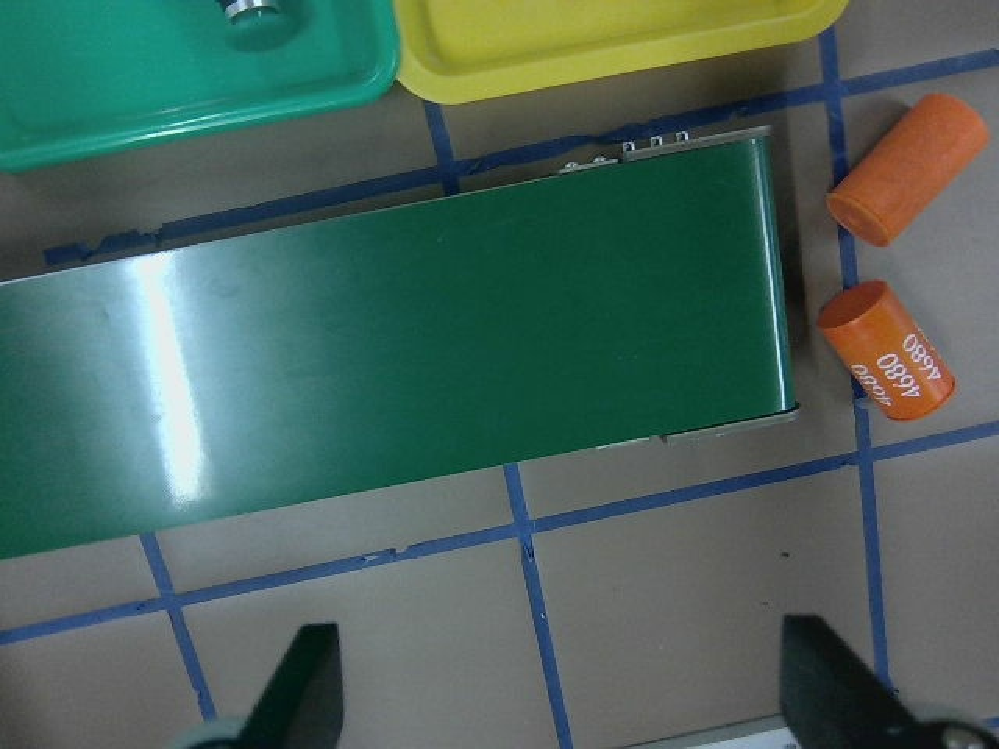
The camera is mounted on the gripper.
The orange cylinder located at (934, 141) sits 0.407 metres from the camera.
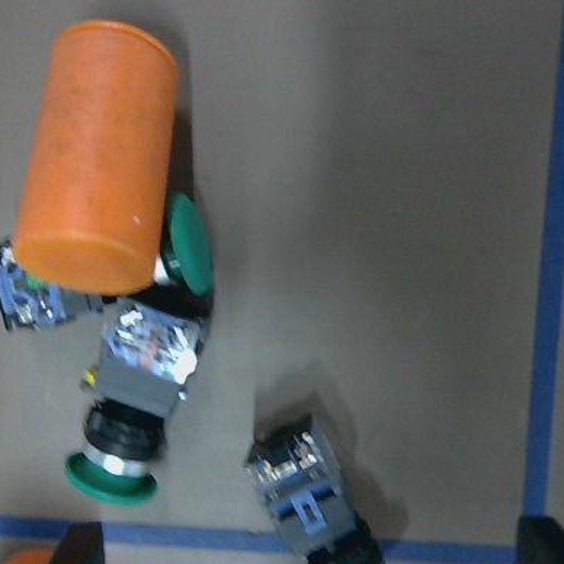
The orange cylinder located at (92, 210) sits 0.206 metres from the camera.
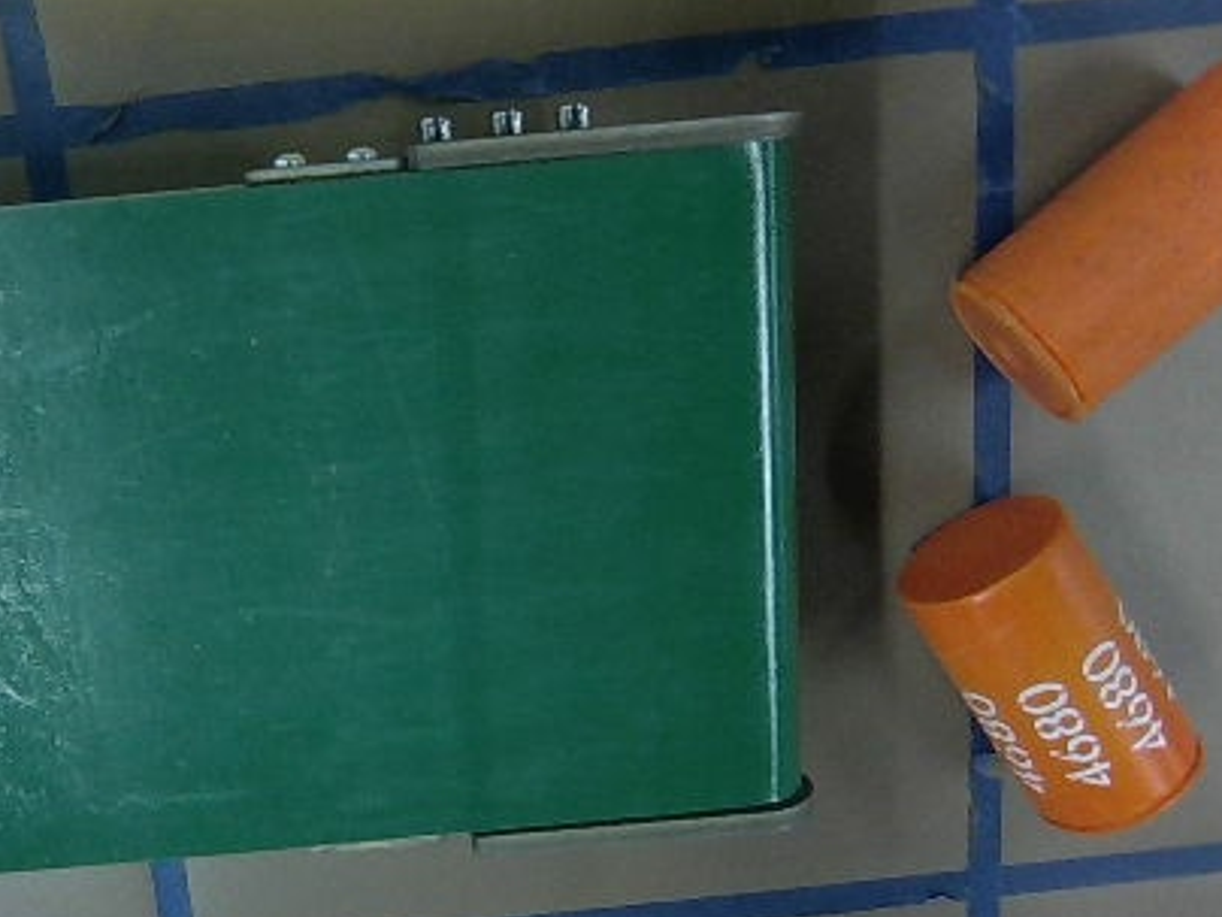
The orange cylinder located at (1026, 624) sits 0.345 metres from the camera.
